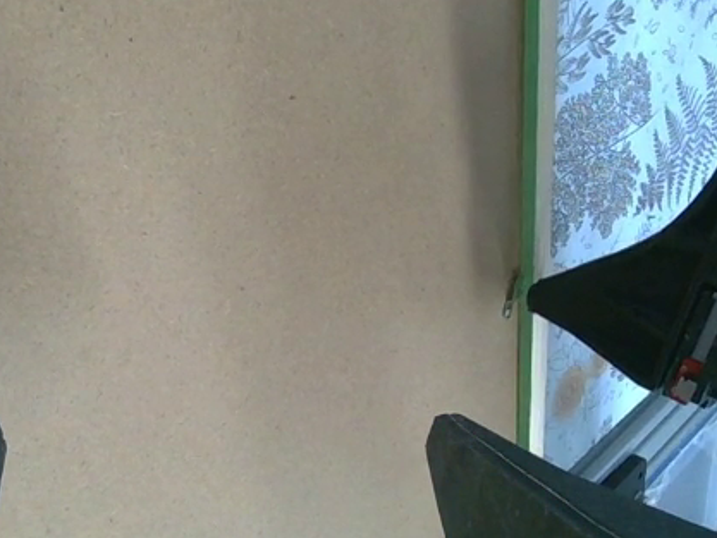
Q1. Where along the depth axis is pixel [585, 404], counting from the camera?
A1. 52.2 centimetres.

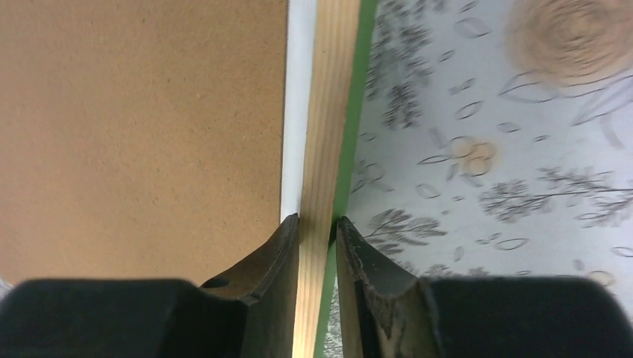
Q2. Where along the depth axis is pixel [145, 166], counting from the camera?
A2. 19.2 centimetres.

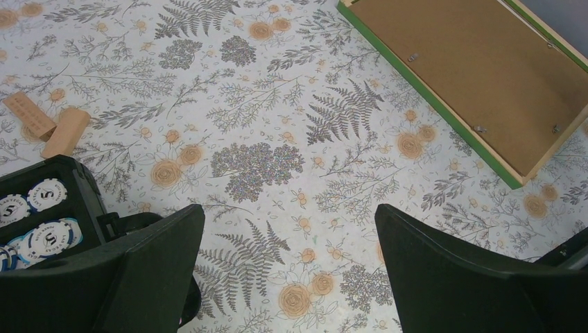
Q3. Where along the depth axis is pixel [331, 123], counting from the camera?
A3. 46.5 centimetres.

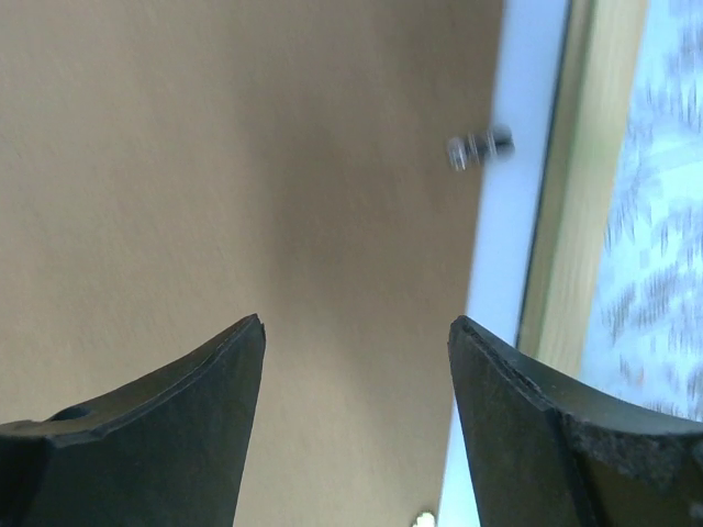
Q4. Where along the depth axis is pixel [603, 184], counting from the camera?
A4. 15.8 centimetres.

